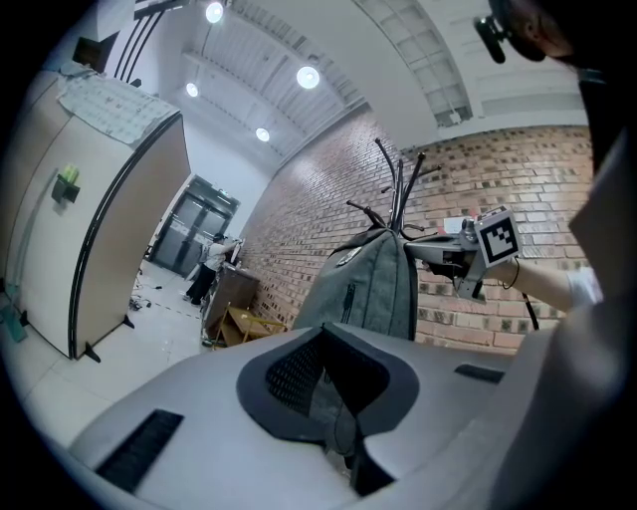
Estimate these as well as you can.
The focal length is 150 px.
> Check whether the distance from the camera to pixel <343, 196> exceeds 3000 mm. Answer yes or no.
No
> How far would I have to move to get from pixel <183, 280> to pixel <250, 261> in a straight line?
278.6 cm
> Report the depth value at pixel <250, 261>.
250.0 cm
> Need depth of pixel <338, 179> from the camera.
155.6 cm
